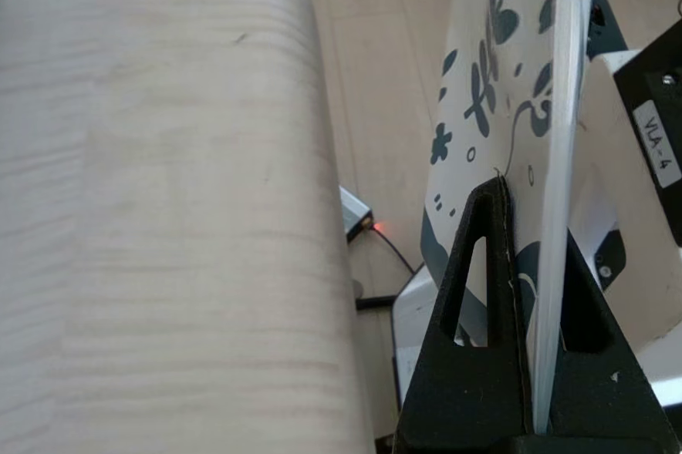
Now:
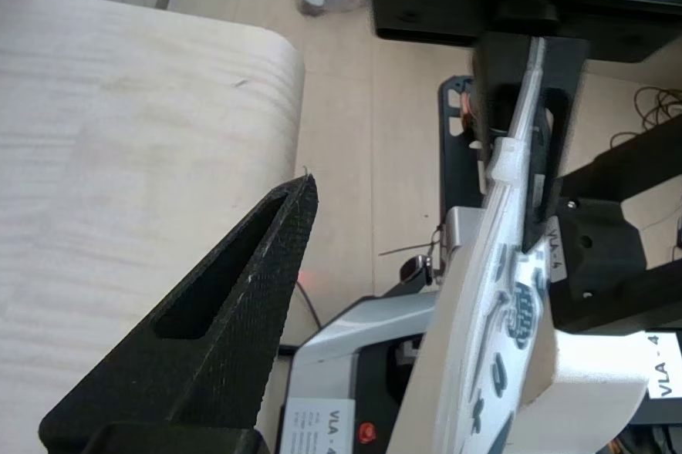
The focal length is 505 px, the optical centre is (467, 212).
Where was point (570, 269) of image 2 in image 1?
out of view
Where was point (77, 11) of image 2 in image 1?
[51, 4]
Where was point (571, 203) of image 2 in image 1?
[667, 78]
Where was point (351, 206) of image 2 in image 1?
[414, 145]
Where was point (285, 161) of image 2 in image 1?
[312, 114]
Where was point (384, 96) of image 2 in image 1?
[421, 22]
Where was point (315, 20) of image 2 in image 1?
out of view
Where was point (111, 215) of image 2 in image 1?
[140, 220]
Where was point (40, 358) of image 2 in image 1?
[106, 390]
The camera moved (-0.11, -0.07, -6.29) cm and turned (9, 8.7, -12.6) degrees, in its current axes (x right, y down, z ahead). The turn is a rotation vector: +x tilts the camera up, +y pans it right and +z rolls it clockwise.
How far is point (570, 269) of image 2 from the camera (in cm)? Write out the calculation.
Same point in image 1: out of view, so can't triangulate
Depth ~ 27.8 cm
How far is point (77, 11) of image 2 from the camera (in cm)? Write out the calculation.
Same point in image 1: (51, 4)
Lens distortion: small
With the camera's turn undone = (51, 4) rotated by (-9, -8.7, 12.6) degrees = (-5, -29)
Shift in x = -5 - 77 = -82 px
Pixels from centre = -5 - 467 = -472 px
Depth = (focal length * move right - pixels from centre * move ahead) / shift = (505 * (-0.11) - (-472) * (-6.29)) / (-82) = (-55.55 - 2968.88) / (-82) = -3024.43 / (-82) = 36.9 cm
